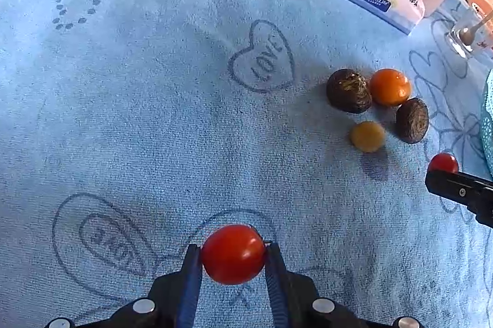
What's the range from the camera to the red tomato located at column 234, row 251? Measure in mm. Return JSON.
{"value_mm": 111}

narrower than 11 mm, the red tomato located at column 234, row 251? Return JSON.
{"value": false}

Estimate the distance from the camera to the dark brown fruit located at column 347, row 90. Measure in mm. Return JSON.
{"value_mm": 205}

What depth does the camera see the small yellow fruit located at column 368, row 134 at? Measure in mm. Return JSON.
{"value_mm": 197}

